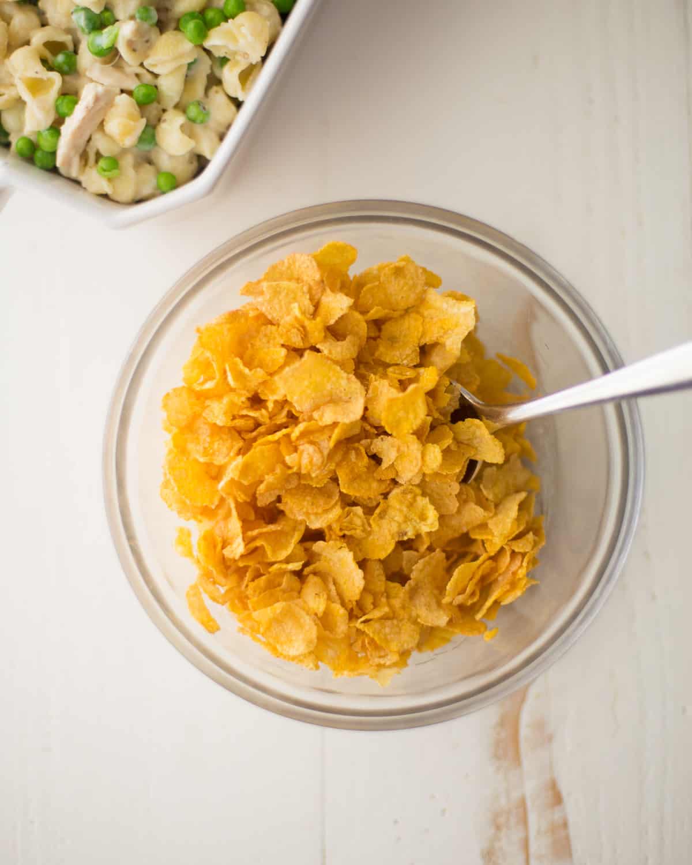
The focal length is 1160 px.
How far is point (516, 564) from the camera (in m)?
0.354
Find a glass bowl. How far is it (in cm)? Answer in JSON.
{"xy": [562, 451], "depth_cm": 39.1}
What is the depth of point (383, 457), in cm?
34.3
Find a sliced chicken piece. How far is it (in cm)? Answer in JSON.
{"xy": [82, 126], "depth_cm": 37.7}
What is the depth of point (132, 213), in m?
0.383
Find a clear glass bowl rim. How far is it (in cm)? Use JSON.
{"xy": [349, 216], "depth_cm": 39.0}
